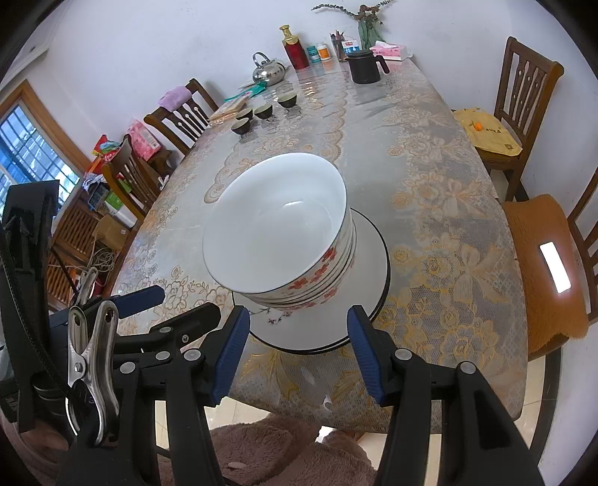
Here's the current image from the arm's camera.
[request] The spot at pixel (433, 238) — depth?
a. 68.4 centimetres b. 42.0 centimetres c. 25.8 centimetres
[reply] c
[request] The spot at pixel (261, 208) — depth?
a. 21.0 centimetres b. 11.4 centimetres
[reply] a
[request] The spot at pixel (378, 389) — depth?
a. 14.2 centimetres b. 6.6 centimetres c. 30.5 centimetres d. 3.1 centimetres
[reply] b
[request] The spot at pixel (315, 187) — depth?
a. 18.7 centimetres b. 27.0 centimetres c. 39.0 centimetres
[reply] a
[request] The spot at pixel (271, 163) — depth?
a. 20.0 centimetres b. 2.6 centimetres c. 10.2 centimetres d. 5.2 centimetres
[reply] a
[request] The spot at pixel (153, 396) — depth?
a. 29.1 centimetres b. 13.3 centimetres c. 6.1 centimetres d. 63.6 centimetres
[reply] c
